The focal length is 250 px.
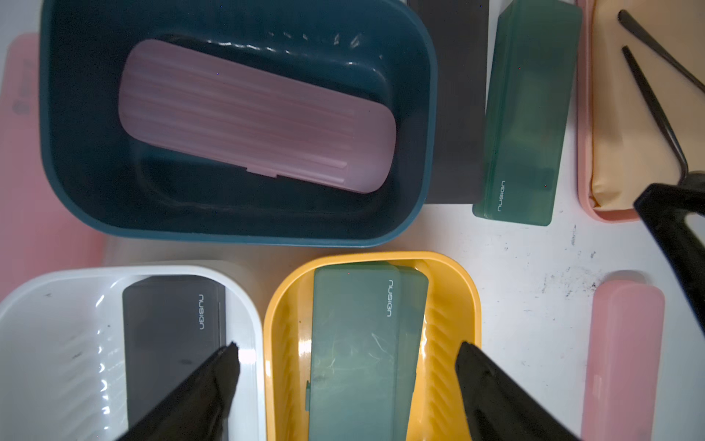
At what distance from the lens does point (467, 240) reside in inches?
10.28

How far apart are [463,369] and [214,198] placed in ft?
0.710

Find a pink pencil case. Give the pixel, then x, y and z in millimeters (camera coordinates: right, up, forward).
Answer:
(255, 114), at (-75, 76, 201)

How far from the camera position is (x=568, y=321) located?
11.23 inches

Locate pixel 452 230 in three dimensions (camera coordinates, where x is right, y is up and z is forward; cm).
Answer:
(10.9, -1.5, 25.8)

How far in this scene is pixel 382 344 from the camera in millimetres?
195

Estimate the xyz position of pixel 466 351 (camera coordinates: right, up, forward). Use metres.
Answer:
(0.043, -0.047, 0.091)

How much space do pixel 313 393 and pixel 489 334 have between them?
0.199 m

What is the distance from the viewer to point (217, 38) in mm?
201

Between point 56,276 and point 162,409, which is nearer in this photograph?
point 162,409

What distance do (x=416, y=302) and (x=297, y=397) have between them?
142mm

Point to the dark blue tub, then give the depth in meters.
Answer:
(237, 239), 0.165 meters

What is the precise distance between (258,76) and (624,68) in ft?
1.247

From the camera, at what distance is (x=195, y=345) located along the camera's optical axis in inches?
7.90

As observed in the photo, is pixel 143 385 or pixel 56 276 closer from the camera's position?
pixel 56 276

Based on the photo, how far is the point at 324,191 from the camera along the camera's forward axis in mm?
233

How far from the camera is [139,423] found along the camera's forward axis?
0.060m

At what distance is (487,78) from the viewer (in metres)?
0.241

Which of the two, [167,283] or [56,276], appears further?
[167,283]
